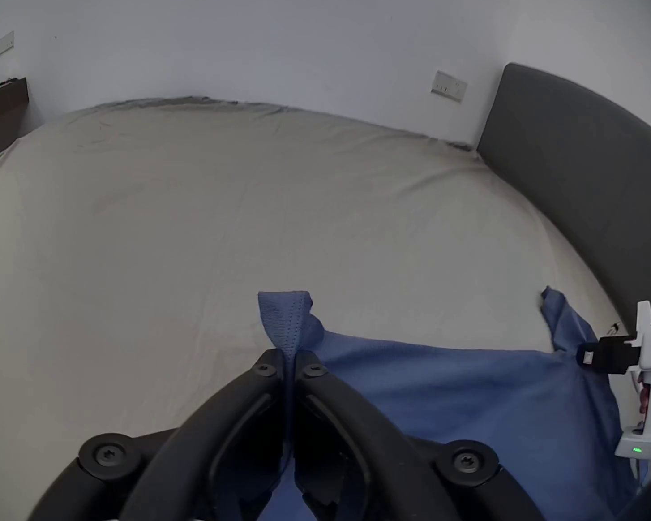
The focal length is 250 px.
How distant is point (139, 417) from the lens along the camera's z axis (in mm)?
142

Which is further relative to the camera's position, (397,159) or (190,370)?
(397,159)

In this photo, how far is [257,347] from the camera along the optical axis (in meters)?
0.218

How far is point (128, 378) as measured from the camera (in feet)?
0.520

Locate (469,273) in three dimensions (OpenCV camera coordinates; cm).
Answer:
(22.9, 2.5, 36.6)

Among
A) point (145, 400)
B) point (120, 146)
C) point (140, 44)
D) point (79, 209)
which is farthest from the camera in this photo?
point (140, 44)

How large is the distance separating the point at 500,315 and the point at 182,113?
95.5 cm

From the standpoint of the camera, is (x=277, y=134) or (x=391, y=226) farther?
(x=277, y=134)

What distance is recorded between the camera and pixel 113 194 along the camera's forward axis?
30.6 cm

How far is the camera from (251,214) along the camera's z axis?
1.139 feet

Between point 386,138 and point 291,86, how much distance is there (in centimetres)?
40.3

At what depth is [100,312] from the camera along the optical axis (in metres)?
0.186

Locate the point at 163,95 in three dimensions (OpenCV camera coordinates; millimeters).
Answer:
(-616, -638, 706)

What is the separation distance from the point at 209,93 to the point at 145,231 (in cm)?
78.7

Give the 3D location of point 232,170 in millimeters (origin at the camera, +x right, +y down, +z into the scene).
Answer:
(-168, -163, 422)

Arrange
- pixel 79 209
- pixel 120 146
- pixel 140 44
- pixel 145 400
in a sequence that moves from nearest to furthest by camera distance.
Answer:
pixel 145 400 → pixel 79 209 → pixel 120 146 → pixel 140 44

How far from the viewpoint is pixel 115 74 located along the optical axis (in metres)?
0.575

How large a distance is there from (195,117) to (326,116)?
18.78 inches

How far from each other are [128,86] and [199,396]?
1136mm

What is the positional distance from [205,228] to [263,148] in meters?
0.305

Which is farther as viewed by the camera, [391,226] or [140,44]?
[140,44]

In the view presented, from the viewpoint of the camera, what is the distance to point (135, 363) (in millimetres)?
170

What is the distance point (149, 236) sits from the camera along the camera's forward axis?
0.886ft
